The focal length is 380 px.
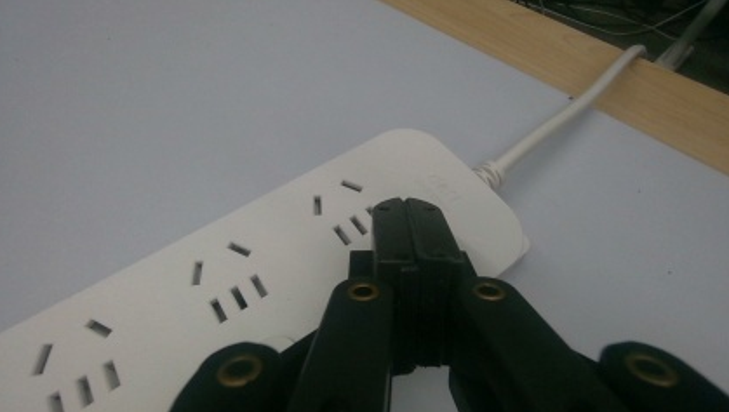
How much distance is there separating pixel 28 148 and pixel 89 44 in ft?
0.272

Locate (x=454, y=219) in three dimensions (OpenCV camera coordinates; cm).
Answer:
(3.0, 0.5, 12.4)

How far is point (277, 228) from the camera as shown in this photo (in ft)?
0.398

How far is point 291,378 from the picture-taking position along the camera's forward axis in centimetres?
6.1

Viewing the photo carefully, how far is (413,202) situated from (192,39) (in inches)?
8.01

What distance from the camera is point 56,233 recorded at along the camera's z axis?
0.506 ft

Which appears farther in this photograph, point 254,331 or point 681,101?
point 681,101

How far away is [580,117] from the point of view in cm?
19.7

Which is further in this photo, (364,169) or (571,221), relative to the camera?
(571,221)

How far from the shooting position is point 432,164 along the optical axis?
0.449 feet

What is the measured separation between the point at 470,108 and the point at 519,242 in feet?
0.333

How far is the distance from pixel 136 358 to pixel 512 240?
0.372 feet

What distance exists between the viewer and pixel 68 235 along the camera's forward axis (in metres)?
0.154

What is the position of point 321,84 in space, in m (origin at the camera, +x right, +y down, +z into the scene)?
(-0.024, -0.067, 0.209)

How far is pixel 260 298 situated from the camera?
4.28 inches

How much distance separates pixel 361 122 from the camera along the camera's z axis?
194 millimetres

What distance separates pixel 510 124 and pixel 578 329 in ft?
0.339

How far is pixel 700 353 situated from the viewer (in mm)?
136

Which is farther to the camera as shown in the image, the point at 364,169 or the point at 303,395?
the point at 364,169

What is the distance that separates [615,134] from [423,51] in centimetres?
11.3

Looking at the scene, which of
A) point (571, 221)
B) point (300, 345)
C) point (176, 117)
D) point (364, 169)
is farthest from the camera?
point (176, 117)

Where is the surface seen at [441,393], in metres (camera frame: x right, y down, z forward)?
(0.024, 0.059, 0.119)

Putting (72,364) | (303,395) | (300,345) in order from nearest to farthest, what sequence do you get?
1. (303,395)
2. (300,345)
3. (72,364)
